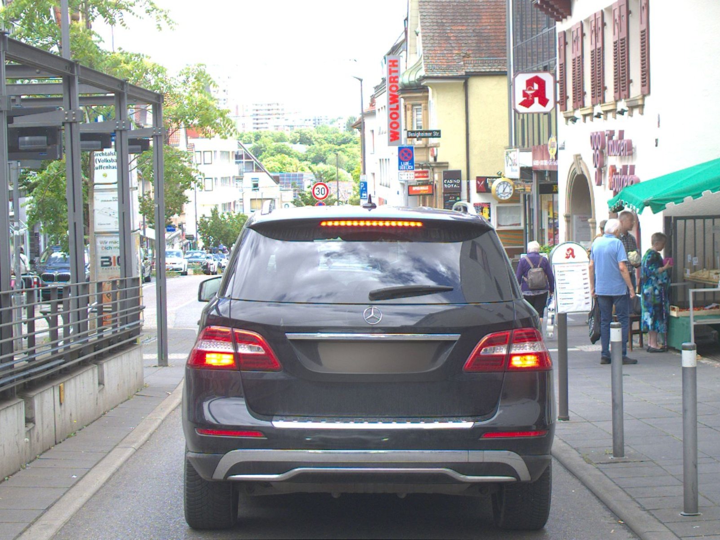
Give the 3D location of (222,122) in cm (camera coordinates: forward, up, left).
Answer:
(2215, 211, 198)

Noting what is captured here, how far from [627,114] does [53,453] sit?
1562cm

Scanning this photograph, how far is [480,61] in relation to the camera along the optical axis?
57056mm

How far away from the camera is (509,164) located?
57.0 meters

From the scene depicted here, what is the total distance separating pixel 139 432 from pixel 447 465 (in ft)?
19.0

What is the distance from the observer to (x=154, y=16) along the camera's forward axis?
2525 cm

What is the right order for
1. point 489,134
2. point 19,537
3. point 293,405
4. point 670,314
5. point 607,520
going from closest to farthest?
point 293,405
point 19,537
point 607,520
point 670,314
point 489,134

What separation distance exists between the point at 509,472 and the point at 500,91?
50222 mm

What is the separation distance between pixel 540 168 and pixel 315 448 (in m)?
46.3

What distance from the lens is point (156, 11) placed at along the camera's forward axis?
23601 mm

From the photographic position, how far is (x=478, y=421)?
7406 mm

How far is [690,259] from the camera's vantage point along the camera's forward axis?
21182mm

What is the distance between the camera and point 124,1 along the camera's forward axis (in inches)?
1006

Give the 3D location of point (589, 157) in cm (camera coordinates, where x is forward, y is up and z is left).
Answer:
(2800, 203, -416)

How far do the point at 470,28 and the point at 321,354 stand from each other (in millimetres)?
51494

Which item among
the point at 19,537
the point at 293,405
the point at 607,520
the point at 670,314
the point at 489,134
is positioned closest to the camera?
the point at 293,405

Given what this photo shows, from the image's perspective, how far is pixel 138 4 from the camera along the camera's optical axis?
25.0 m

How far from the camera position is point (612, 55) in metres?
25.8

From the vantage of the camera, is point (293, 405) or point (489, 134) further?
point (489, 134)

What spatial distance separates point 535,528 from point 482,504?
1.05ft

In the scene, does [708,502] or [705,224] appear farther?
[705,224]

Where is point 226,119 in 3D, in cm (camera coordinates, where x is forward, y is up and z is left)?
(2209, 214, 191)

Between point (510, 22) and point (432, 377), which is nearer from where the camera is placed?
point (432, 377)
